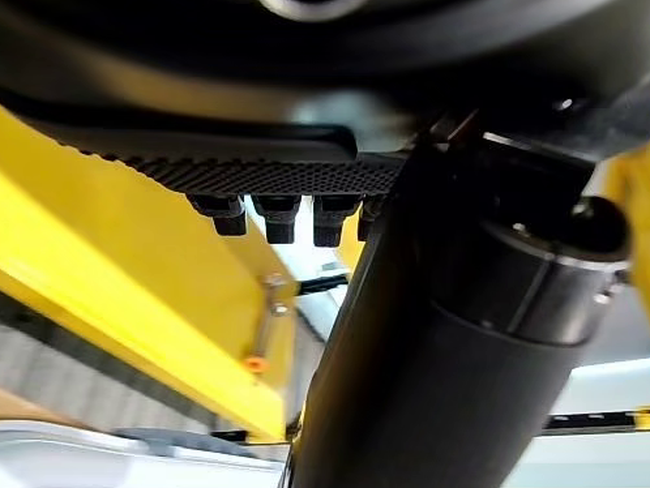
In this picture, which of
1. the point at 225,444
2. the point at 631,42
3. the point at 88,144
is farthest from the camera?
the point at 225,444

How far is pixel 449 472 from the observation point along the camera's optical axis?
0.07 meters

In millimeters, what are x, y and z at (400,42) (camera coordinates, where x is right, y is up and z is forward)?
(9, 25, 51)

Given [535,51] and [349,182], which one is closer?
[535,51]

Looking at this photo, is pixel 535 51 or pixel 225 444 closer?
pixel 535 51

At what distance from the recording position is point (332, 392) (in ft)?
0.23

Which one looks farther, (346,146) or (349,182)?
(349,182)

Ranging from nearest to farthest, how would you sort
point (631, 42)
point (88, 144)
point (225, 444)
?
point (631, 42), point (88, 144), point (225, 444)

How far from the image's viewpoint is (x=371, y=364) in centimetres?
6.3

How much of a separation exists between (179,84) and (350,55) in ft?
0.09

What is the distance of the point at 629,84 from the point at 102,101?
0.07 meters

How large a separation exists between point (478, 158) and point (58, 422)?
0.20 m

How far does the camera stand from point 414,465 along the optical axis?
6.5cm

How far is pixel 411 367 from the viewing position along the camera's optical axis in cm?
5.9

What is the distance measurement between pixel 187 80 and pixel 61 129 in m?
0.02

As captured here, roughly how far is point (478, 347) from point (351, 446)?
0.099ft

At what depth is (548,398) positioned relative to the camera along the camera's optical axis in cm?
6.1

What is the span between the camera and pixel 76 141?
0.07 meters

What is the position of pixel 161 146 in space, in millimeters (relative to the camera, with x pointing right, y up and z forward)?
(-28, 17, 68)

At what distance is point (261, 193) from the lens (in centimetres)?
9.5

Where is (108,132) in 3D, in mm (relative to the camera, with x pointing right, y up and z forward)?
(-36, 18, 65)

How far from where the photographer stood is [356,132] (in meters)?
0.06

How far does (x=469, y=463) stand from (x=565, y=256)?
0.04 metres
